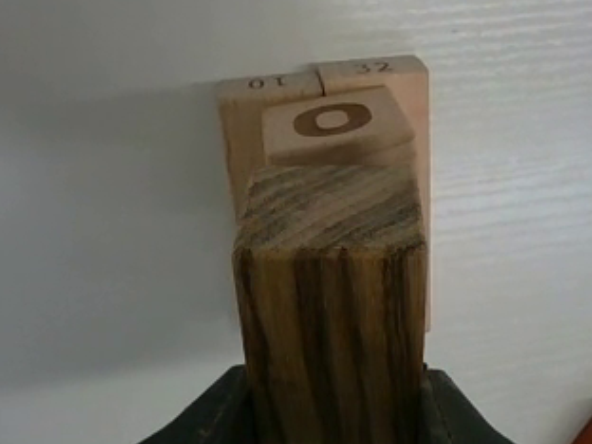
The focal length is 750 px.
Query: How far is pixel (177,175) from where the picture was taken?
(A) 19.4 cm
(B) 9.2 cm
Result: A
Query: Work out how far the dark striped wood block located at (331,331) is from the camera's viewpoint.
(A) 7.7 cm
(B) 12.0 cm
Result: B
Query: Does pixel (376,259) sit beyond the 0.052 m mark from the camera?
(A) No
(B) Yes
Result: B
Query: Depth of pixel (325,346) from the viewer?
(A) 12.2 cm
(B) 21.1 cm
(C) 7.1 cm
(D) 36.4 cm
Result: A
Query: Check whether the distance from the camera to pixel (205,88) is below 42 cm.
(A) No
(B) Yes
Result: B
